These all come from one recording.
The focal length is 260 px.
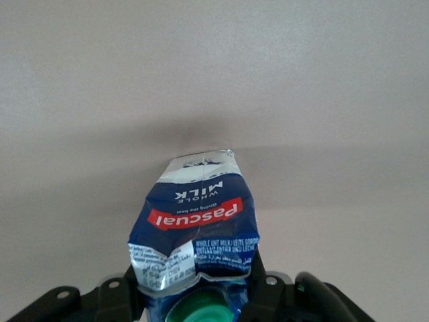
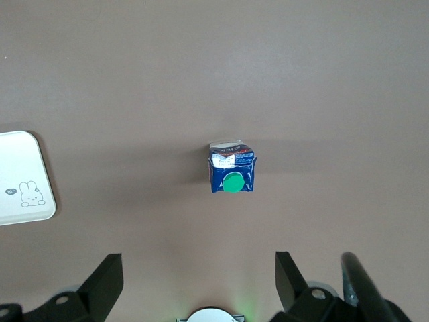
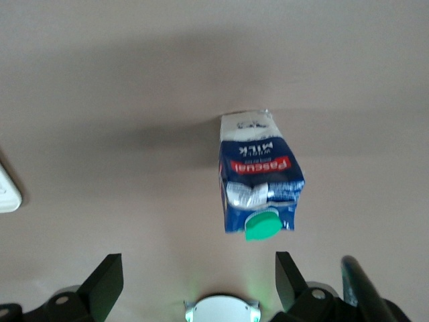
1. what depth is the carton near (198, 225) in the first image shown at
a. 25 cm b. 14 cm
b
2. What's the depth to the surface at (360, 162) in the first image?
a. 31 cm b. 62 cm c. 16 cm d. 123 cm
a
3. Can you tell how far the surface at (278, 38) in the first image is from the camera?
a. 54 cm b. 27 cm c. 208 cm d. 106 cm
b
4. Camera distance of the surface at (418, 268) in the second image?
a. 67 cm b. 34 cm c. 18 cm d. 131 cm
a
